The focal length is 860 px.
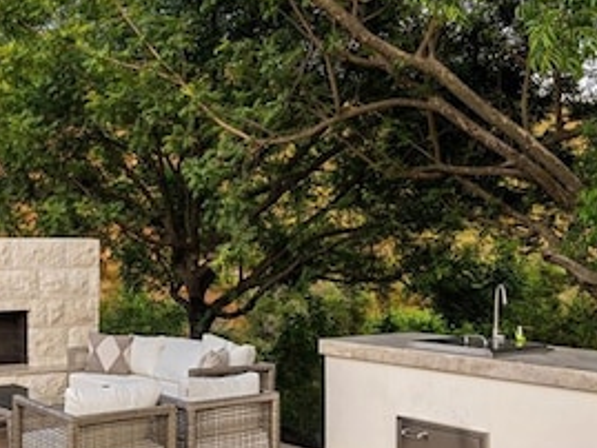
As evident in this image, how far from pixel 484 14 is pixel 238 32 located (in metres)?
2.48

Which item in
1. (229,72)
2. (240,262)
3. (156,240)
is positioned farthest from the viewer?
(156,240)

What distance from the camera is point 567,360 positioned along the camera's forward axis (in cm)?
476

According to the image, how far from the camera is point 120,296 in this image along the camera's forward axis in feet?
40.1

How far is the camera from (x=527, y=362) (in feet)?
15.2

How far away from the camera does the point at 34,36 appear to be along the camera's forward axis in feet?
30.9

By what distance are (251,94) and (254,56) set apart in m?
0.33

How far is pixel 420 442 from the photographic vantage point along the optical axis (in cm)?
493

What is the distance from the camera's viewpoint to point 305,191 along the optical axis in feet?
31.5

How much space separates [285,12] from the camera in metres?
7.65

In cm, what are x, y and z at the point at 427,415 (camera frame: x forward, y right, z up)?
(491, 69, -106)

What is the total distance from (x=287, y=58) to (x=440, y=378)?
11.6ft

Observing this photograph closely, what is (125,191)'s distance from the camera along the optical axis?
10437 millimetres

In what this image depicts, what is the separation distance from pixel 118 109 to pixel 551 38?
453 cm

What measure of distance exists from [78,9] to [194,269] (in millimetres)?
3412

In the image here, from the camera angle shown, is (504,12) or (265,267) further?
(265,267)

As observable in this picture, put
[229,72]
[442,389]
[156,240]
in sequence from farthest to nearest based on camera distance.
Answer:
[156,240] → [229,72] → [442,389]

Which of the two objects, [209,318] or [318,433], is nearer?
[318,433]

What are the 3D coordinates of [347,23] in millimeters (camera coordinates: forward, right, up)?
(6599, 340, 1499)

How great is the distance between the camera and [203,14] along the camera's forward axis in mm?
8437

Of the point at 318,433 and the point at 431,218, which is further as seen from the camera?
the point at 431,218

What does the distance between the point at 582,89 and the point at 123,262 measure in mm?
5794

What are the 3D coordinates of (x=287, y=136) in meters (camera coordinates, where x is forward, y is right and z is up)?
(7.34, -0.11, 0.74)
